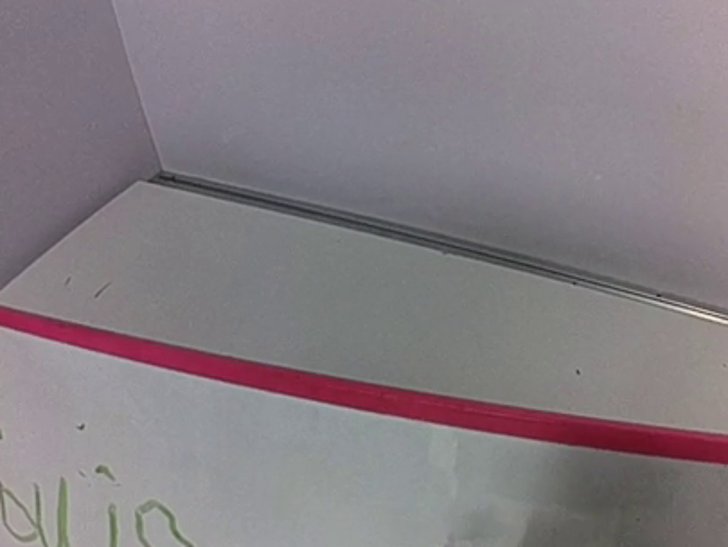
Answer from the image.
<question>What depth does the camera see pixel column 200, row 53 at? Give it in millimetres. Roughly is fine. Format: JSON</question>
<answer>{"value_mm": 698}</answer>
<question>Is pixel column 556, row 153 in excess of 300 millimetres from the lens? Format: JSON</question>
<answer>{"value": true}</answer>
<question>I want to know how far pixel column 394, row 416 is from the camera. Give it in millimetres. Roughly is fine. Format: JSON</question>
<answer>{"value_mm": 149}</answer>
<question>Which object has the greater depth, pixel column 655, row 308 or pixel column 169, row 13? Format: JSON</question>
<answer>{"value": "pixel column 169, row 13"}</answer>
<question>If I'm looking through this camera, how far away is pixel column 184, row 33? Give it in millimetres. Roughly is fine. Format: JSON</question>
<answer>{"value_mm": 691}</answer>
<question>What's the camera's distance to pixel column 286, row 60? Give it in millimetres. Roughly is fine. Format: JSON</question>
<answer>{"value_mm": 630}</answer>
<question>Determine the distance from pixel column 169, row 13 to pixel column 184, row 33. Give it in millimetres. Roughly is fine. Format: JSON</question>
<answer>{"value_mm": 32}</answer>
